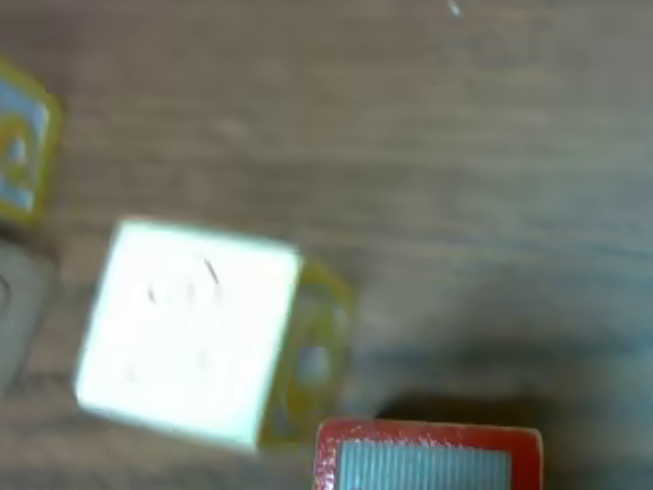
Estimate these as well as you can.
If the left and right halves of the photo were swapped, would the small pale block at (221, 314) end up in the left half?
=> No
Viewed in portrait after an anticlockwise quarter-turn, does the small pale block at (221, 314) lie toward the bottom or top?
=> Bottom
